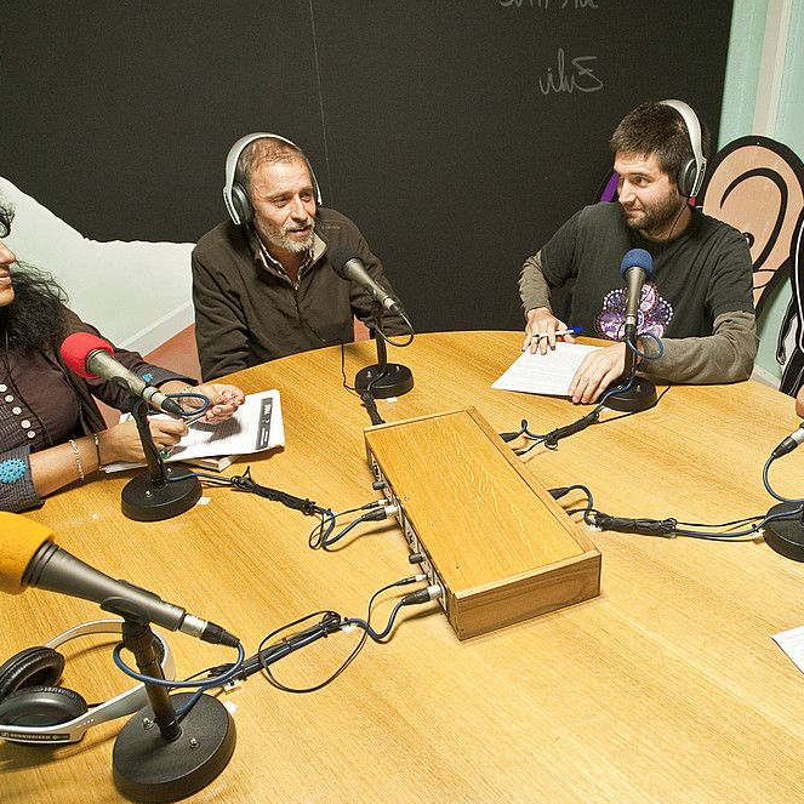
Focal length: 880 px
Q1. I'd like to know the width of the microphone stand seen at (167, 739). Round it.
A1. 11cm

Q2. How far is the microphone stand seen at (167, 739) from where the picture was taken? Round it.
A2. 79cm

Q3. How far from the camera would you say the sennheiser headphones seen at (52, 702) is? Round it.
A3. 79cm

